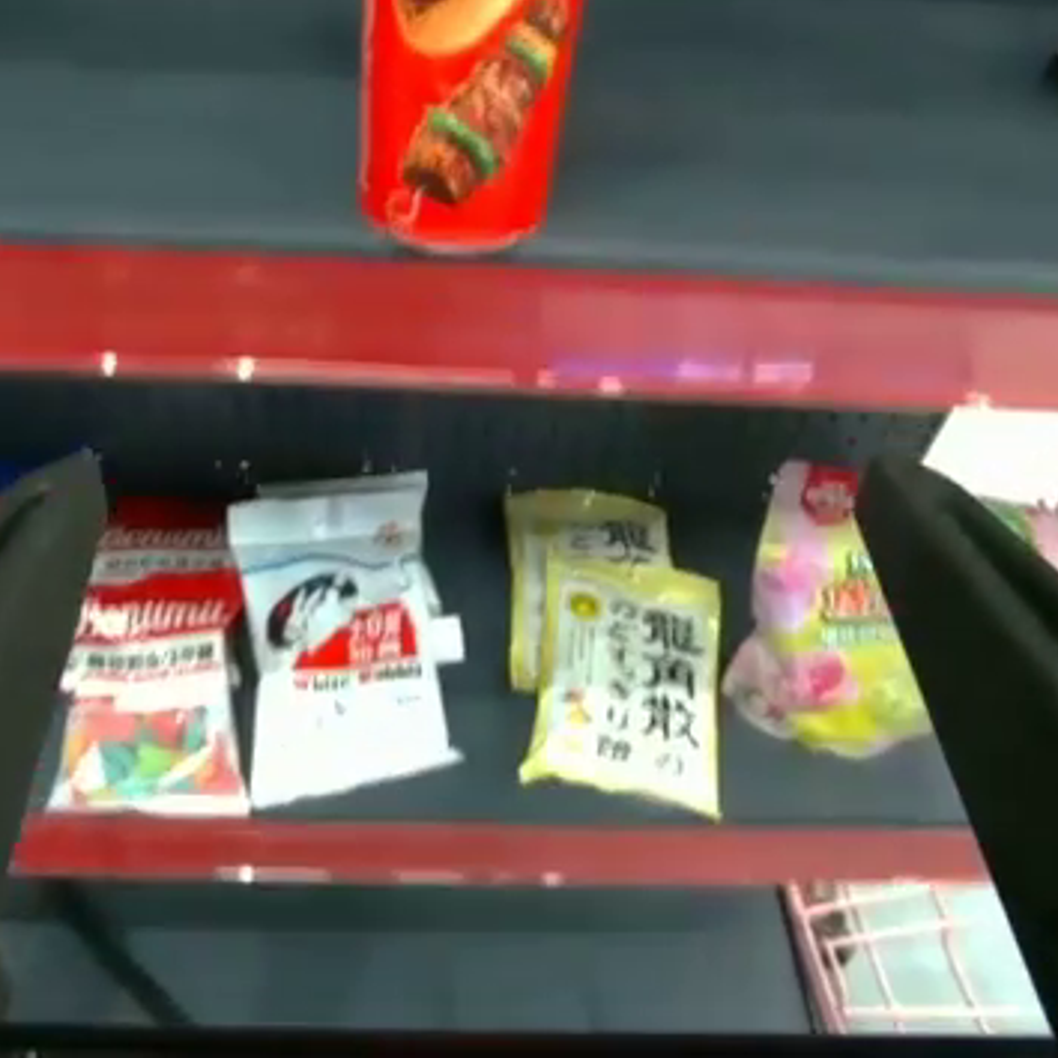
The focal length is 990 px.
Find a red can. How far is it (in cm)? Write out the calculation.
Position in the image: (464, 103)
Edges: (360, 118), (563, 118)
Apparent size = 563 - 360 = 203 px
Actual size: about 6.3 cm
Distance from the camera = focal length * actual size / apparent size = 990 * 6.3 / 203 = 30.7 cm
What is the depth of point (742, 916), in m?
1.005
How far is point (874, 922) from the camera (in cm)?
110.6
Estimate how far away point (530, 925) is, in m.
0.986
